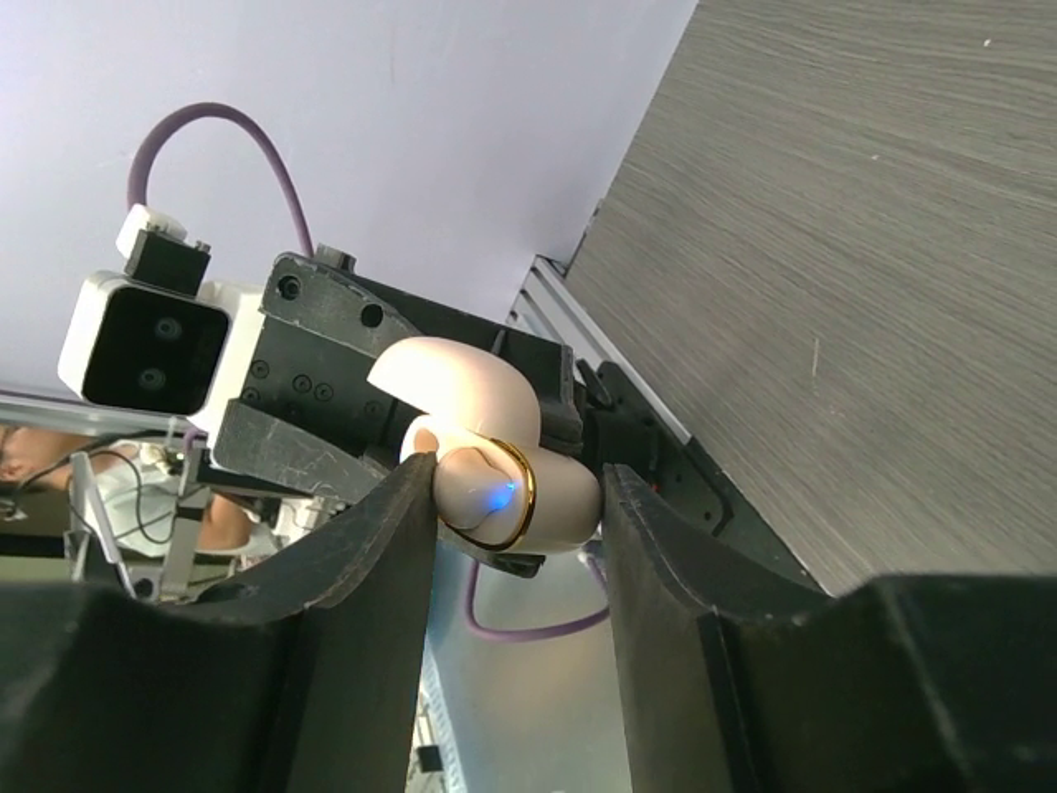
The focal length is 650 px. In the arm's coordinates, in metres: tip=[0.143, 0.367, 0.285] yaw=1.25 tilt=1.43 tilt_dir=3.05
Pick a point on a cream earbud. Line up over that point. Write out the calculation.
Cream earbud: pixel (473, 491)
Where the gripper would land: right of the picture
Gap right in the picture ≈ 0.007 m, after correcting for the viewing angle (in raw pixels, the point is left of the landing spot)
Gap up in the picture ≈ -0.008 m
Picture right, in the arm's axes = (cos(yaw), sin(yaw)) = (cos(1.25), sin(1.25)) = (0.315, 0.949)
Picture up, in the arm's axes = (-sin(yaw), cos(yaw)) = (-0.949, 0.315)
Move = gap right × picture right + gap up × picture up = 0.007 × (0.315, 0.949) + (-0.008) × (-0.949, 0.315) = (0.010, 0.004) m
Target = tip + move = (0.143, 0.367) + (0.010, 0.004) = (0.153, 0.371) m
Distance to move = √(0.010² + 0.004²) = 0.011 m
Lined up already (within 0.02 m)? 0.011 < 0.02, so yes
